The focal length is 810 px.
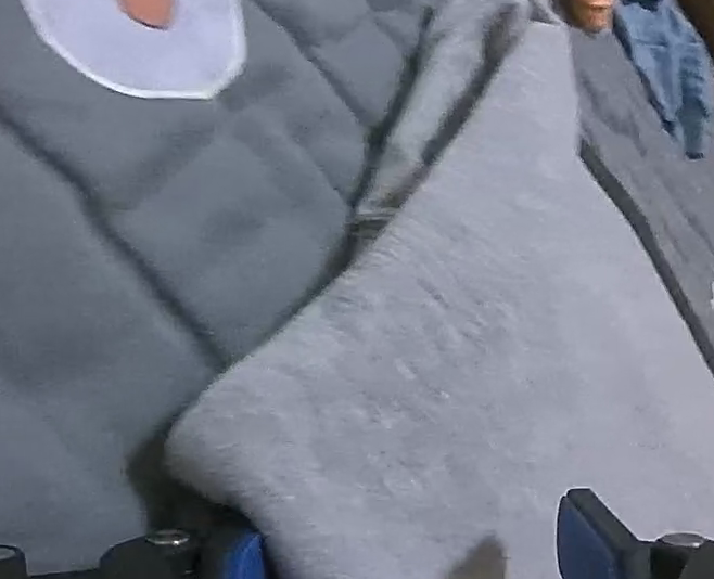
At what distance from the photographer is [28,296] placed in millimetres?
128

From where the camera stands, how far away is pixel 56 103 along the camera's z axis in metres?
0.147

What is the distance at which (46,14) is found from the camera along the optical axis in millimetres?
152

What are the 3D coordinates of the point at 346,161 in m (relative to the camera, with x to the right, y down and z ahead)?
(-0.003, -0.035, 0.222)

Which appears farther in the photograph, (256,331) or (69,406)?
(256,331)

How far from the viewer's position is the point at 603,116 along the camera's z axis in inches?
19.55

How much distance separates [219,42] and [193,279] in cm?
7.1

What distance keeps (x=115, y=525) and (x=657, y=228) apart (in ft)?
1.431

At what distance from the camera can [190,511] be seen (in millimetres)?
135

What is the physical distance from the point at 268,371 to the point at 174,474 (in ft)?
0.082

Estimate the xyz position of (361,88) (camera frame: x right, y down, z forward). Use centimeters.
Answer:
(0.1, -6.2, 24.7)

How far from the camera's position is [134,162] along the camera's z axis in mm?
158

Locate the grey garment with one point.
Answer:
(462,330)

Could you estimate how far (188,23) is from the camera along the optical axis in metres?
0.189

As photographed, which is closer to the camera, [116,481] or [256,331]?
[116,481]

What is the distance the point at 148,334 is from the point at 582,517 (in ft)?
0.272

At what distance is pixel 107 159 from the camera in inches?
6.02
